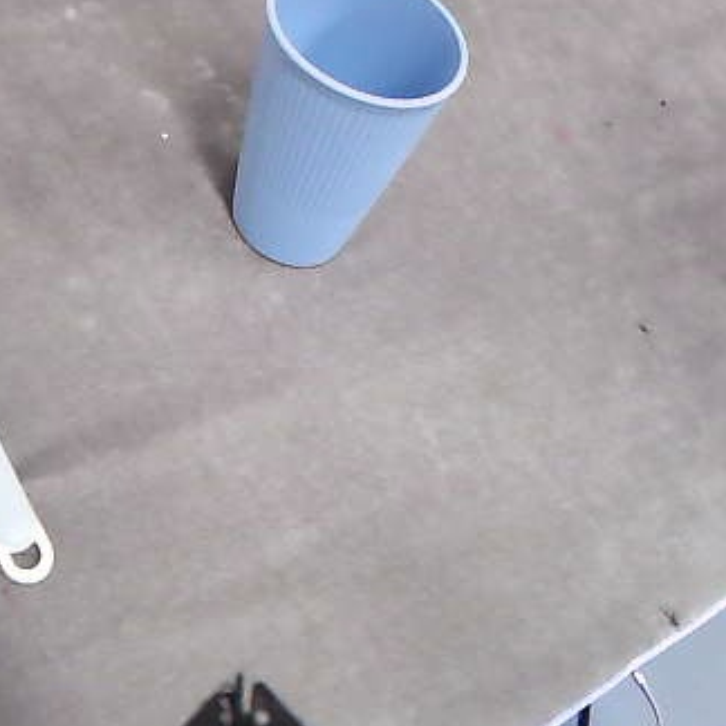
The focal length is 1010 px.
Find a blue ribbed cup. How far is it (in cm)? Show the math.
Location: (364, 57)
Edges: (248, 103), (423, 133)
Apparent size = √((423 - 248)² + (133 - 103)²) = 178 px
Actual size ≈ 7.0 cm
Depth = focal length · actual size / apparent size = 1010 · 7.0 / 178 = 39.7 cm
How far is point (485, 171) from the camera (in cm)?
54.1
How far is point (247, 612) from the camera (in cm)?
38.8
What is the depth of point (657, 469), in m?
0.475
